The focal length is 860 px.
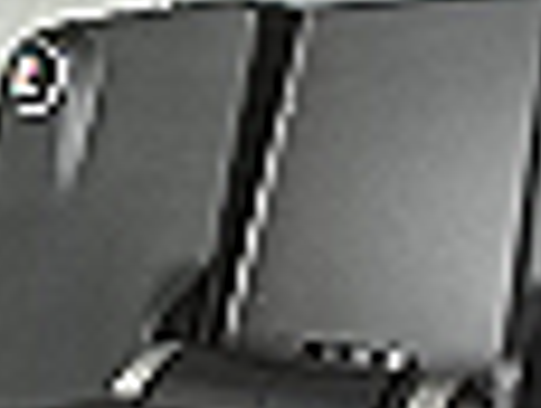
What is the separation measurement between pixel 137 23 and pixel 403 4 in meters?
0.186

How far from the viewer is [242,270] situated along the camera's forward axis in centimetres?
54.0

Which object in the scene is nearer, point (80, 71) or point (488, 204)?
point (488, 204)

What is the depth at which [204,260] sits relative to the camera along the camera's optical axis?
0.529m

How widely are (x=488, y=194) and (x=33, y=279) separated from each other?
312mm

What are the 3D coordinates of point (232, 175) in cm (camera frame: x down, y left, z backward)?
(-1.8, 2.3, -54.4)

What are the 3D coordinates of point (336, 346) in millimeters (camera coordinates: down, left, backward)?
(84, -40, -497)

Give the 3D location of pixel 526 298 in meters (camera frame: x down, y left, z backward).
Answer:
(0.048, -0.128, -0.421)

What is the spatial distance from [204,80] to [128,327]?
0.169 m

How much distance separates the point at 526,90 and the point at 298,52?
16.4 centimetres

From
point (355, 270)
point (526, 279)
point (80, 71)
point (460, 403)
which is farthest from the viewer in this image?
point (80, 71)

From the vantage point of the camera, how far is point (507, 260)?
0.462 metres

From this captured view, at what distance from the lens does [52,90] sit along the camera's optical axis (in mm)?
623

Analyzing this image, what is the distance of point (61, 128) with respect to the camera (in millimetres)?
619

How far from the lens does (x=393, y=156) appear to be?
530 mm

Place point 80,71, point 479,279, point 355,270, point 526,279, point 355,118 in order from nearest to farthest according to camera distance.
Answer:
1. point 526,279
2. point 479,279
3. point 355,270
4. point 355,118
5. point 80,71

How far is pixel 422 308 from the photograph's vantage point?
479 mm

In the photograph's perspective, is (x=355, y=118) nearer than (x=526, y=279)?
No

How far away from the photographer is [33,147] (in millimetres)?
628

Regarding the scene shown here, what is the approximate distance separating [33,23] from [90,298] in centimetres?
57.8

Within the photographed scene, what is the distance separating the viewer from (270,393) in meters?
0.386

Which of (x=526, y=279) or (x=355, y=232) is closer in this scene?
(x=526, y=279)

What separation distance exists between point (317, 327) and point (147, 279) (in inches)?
4.53
